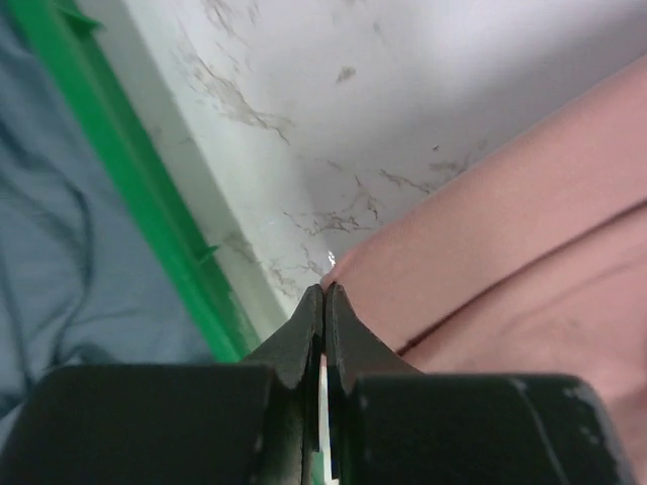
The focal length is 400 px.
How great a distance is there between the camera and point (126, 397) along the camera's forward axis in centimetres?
3.2

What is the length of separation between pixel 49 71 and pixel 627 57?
266mm

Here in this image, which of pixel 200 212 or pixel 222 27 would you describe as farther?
pixel 200 212

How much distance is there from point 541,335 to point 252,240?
19.0 centimetres

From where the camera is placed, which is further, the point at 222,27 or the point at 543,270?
the point at 543,270

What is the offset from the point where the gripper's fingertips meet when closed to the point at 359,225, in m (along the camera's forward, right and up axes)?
(0.082, 0.019, 0.029)

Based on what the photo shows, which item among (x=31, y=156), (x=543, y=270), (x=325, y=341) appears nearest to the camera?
(x=325, y=341)

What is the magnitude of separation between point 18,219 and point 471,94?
10.13 inches

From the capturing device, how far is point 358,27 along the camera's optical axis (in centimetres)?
19.9

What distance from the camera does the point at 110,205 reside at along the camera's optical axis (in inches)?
8.48

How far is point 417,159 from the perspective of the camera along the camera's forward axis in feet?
0.717

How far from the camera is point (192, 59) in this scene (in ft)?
0.676

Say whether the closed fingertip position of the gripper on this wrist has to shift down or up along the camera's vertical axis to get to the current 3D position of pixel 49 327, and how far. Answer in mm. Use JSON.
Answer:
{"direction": "down", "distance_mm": 34}

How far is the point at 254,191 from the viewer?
0.744 ft

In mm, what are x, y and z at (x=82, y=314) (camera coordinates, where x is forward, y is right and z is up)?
(243, -153, -44)

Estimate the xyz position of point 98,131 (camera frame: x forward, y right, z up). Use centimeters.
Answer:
(15.9, -9.3, 4.5)

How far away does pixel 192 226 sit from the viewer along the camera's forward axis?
8.78 inches

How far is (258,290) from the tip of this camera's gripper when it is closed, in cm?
10.6

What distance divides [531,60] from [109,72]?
21.7cm

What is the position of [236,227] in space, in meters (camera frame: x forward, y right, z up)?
(0.234, -0.055, 0.010)

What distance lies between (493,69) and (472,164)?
4.9 cm

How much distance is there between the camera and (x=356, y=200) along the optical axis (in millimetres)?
227

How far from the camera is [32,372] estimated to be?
0.250 m

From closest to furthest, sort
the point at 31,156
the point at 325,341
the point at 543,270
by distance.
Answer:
the point at 325,341, the point at 31,156, the point at 543,270

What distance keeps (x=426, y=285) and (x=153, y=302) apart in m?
0.165

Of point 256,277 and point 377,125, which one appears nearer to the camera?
point 377,125

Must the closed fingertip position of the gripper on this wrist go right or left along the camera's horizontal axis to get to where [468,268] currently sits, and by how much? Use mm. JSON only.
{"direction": "right", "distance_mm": 82}
